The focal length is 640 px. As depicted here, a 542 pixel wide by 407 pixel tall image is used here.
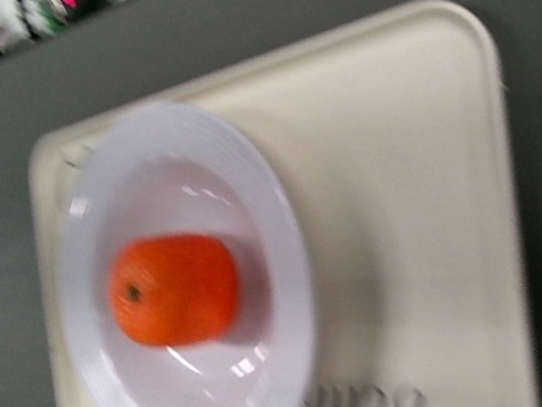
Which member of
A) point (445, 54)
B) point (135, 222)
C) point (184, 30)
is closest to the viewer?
point (445, 54)

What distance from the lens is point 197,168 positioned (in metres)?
0.402

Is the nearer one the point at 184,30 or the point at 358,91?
the point at 358,91

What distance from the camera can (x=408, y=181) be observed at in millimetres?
308

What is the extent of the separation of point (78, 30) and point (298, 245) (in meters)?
0.269

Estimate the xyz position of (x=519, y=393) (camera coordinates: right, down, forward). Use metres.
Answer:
(0.111, 0.084, 0.268)

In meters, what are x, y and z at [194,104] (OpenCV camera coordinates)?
(-0.046, -0.061, 0.405)

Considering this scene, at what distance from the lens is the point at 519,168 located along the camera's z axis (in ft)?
0.898

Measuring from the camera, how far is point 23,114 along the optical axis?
0.549 meters

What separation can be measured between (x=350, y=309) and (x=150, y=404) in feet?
0.617

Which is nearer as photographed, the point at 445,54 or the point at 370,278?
the point at 445,54

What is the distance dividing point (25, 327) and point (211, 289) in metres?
0.272

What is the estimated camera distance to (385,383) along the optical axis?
1.040ft

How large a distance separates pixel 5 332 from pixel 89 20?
0.935 ft

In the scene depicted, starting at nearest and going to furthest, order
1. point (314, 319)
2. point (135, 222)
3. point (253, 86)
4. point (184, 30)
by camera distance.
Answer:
point (314, 319) → point (253, 86) → point (184, 30) → point (135, 222)

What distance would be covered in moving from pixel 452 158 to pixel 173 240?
164 millimetres

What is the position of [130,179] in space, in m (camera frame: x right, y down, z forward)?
(-0.095, -0.016, 0.450)

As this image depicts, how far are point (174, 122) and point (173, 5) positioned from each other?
84 millimetres

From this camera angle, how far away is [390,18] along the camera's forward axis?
1.015 ft

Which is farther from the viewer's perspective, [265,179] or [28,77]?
[28,77]

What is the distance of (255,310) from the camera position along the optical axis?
1.239ft

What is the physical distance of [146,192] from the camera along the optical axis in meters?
0.440

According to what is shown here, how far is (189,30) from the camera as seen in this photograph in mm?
412
